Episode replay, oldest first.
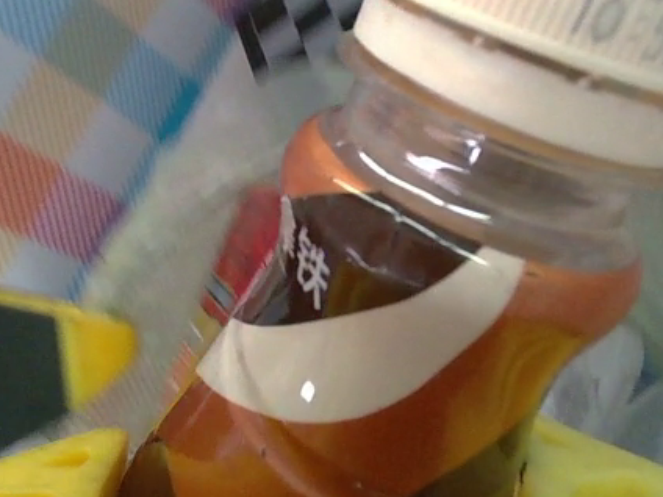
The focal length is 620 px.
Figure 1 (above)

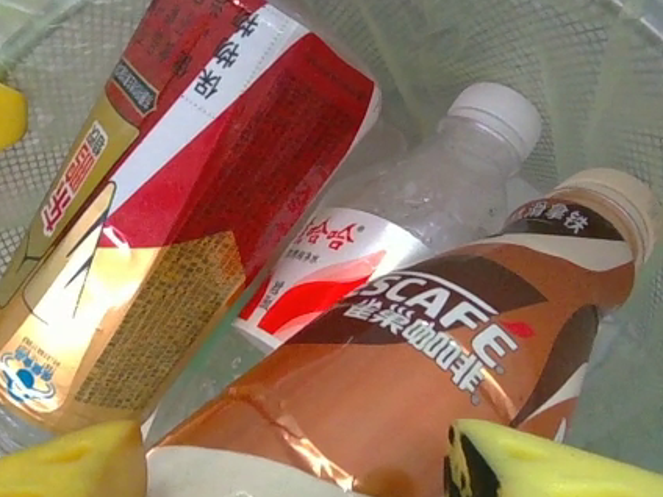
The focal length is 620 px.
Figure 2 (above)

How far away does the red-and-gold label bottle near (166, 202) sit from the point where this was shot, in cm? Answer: 16
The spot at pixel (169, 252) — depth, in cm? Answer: 16
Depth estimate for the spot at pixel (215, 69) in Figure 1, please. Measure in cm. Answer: 70
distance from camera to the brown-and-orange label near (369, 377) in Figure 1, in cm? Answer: 6
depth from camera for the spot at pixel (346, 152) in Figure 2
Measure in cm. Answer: 17
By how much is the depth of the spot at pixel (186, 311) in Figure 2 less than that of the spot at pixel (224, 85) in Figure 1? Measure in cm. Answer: 51
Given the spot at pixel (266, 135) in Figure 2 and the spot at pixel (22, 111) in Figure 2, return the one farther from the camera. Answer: spot at pixel (22, 111) in Figure 2
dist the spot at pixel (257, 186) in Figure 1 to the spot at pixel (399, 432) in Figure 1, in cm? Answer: 18
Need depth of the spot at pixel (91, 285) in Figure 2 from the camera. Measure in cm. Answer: 16
